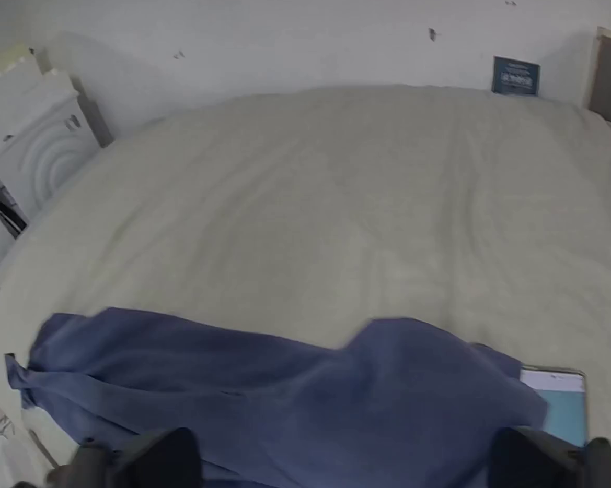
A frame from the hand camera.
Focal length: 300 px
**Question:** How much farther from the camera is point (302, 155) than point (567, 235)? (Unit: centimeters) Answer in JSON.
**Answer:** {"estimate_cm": 25.3}

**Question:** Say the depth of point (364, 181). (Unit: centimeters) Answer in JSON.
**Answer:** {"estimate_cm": 43.8}

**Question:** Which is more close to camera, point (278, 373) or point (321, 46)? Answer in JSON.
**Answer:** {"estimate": "point (278, 373)"}

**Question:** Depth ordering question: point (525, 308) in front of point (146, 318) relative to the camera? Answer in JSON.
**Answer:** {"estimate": true}

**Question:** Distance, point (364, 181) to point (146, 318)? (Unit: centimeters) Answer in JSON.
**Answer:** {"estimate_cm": 35.1}

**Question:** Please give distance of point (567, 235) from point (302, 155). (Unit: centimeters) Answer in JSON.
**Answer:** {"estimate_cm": 44.8}

